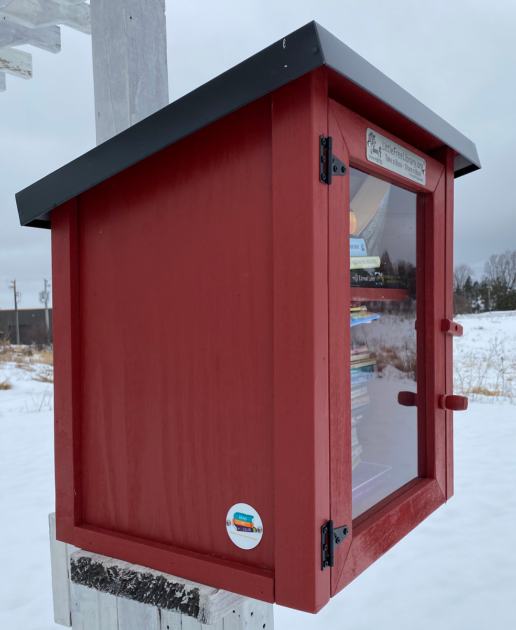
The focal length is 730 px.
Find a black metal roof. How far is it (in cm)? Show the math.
Pixel: (227, 101)
Endpoints: (16, 195), (385, 75)
Apparent size = √((385 - 16)² + (195 - 75)²) = 388 px
Real size ≈ 39.1 cm
Distance from the camera = focal length × real size / apparent size = 730 × 39.1 / 388 = 73.6 cm
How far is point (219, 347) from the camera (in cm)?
75.9
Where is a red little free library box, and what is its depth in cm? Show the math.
Pixel: (259, 327)
Endpoints: (219, 587), (312, 23)
Apparent size = √((312 - 219)² + (587 - 23)²) = 572 px
Real size ≈ 61.6 cm
Distance from the camera = focal length × real size / apparent size = 730 × 61.6 / 572 = 78.6 cm
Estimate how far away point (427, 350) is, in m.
0.953
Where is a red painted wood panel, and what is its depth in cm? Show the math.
Pixel: (298, 344)
Endpoints: (298, 79), (298, 608)
Apparent size = 608 - 79 = 529 px
Real size ≈ 50.4 cm
Distance from the camera = focal length × real size / apparent size = 730 × 50.4 / 529 = 69.6 cm
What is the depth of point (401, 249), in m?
0.961
